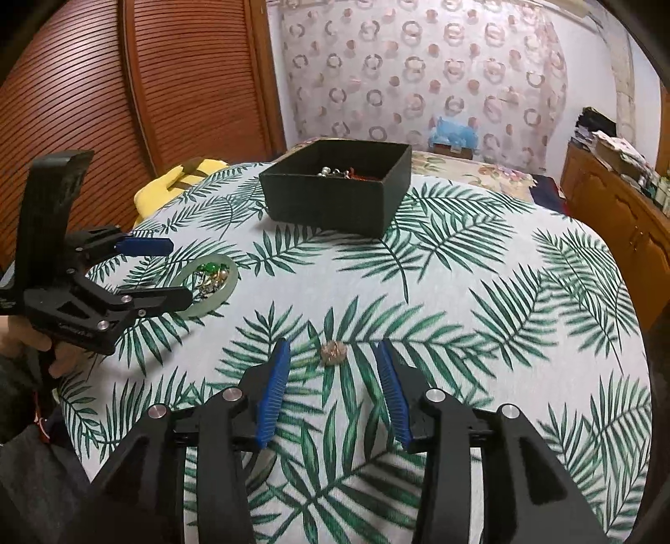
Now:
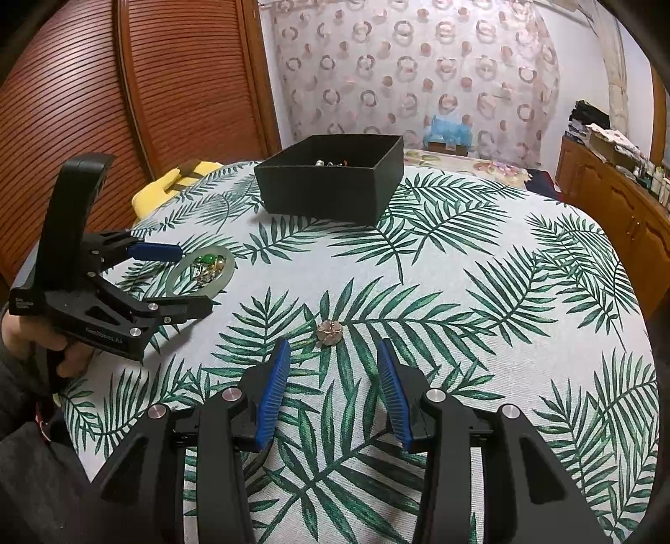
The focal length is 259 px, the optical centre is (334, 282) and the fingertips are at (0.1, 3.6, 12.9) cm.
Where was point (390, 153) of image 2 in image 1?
[398, 165]
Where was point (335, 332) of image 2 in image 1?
[339, 353]
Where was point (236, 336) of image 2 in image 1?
[239, 351]
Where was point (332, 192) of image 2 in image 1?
[338, 203]
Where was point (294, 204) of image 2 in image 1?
[299, 212]
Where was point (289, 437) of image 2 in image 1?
[292, 455]
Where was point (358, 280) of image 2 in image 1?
[363, 298]
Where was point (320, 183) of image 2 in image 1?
[327, 194]
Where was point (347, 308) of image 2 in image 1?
[351, 327]
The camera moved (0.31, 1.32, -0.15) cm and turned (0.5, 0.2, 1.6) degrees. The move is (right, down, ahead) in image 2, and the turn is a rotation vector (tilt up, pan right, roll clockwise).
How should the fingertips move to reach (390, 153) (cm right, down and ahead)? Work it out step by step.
Match in image 1: (398, 165)
Lens distortion: too large to triangulate
Depth ~ 22.4 cm
Right of the camera ~ 5.4 cm
Down from the camera ~ -12.4 cm
Offset = (right, down, depth) - fingertips = (5.4, -12.4, 22.4) - (0.1, 3.6, 12.9) = (5.3, -16.0, 9.5) cm
Between the fingers? no
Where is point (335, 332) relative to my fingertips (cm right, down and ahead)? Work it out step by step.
Match in image 1: (339, 353)
Lens distortion: small
With the camera's turn undone = (339, 353) rotated by (-0.5, -0.2, -1.6) degrees = (340, 355)
Parallax in y = 355 - 332 = 23 px
Pixels from centre = 355 - 282 = 73 px
Depth = (focal length * move down - pixels from centre * move ahead) / parallax = (259 * 1.32 - 73 * (-0.15)) / 23 = (341.88 - (-10.95)) / 23 = 352.83 / 23 = 15.3 cm
Right of the camera = (x - centre x) * depth / focal length = (335 - 334) * 15.3 / 259 = 0.1 cm
Down from the camera = (y - centre y) * depth / focal length = (332 - 282) * 15.3 / 259 = 3.0 cm
Offset = (right, down, depth) - fingertips = (0.1, 3.0, 15.3) - (0.1, 3.6, 12.9) = (0.0, -0.6, 2.4) cm
Between the fingers? no
